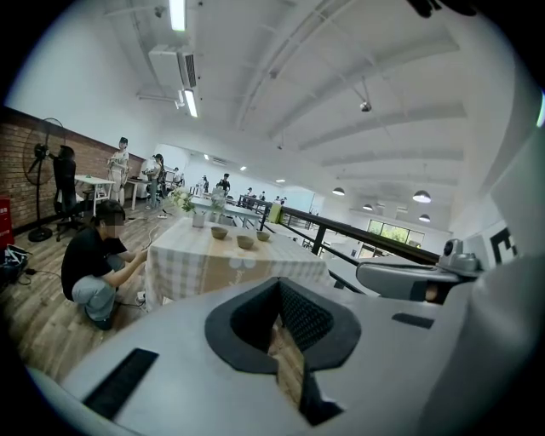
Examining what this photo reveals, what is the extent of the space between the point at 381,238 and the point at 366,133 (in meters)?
3.753

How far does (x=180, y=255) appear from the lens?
0.456 metres

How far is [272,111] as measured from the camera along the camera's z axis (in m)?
2.945

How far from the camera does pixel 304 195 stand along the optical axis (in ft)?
18.706

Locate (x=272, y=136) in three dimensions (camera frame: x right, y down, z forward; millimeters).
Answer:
(-121, -2902, 4175)

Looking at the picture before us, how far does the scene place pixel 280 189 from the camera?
5.762 m

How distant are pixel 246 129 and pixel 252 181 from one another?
6.963 feet

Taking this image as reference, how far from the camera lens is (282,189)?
18.482 feet

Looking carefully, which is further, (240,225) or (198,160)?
(198,160)

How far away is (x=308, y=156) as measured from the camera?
4975 mm

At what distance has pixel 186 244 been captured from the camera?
0.522 meters

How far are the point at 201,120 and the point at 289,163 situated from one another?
3599 mm

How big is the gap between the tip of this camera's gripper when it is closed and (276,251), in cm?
71.1

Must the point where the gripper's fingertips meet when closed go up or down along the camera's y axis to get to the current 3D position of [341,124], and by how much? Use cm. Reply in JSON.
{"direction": "up", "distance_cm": 262.3}

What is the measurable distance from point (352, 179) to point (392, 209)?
2.446 metres

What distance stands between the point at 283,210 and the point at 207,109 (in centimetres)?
406.6

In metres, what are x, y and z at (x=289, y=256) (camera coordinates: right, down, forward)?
(0.091, 0.249, 0.779)

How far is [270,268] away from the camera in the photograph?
655 mm

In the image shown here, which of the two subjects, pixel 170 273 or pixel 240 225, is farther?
pixel 240 225

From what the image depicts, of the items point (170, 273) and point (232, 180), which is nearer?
point (170, 273)

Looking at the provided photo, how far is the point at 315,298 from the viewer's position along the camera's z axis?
72 millimetres

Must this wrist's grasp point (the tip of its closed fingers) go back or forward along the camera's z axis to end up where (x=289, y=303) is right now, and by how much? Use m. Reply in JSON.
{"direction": "back", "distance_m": 0.022}

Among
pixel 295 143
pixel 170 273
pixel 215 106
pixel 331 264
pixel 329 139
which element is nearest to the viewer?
pixel 170 273

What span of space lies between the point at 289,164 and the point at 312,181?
51.32 inches

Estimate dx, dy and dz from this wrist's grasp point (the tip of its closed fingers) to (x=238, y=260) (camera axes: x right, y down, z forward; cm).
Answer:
(-18.0, 14.9, 46.3)

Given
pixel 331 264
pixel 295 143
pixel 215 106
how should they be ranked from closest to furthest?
pixel 331 264 → pixel 215 106 → pixel 295 143

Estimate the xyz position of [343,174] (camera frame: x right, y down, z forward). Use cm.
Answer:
(320.0, -198.4, 546.0)
